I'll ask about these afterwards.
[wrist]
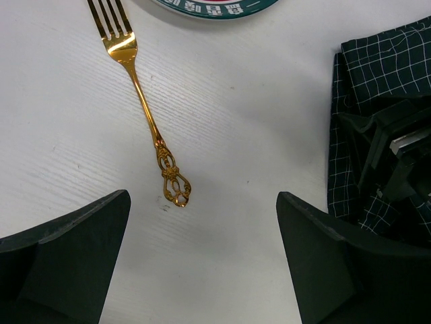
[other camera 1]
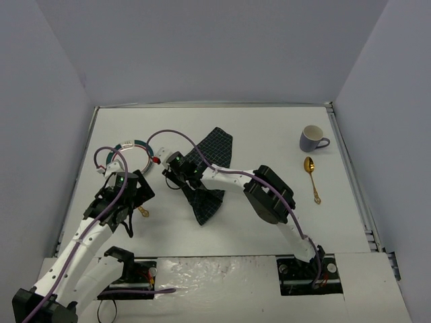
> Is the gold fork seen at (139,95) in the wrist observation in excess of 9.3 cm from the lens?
yes
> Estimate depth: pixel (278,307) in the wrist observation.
29.0 cm
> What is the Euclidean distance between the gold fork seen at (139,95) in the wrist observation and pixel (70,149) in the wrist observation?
7.5 cm
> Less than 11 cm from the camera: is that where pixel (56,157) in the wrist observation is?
no
